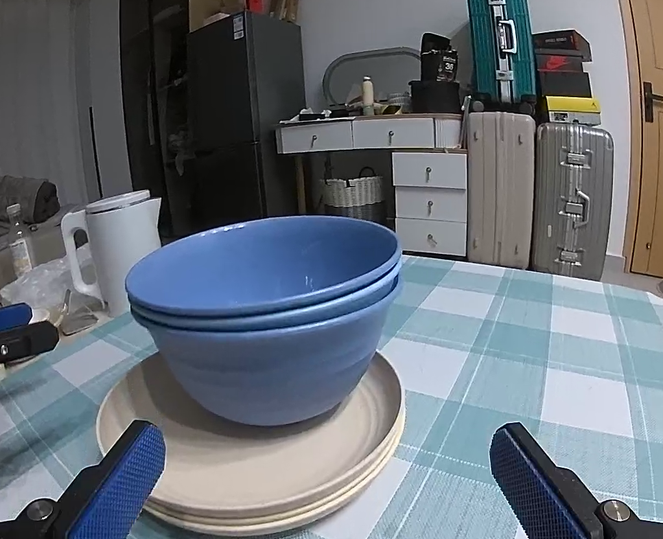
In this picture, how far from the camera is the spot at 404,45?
Estimated at 219.6cm.
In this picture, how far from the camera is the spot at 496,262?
Estimated at 187.5cm.
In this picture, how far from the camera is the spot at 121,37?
Estimated at 268.0cm.
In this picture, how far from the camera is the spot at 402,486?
Estimated at 22.3cm.
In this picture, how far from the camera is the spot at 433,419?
Estimated at 28.4cm.
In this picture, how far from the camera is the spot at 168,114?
Estimated at 268.1cm.
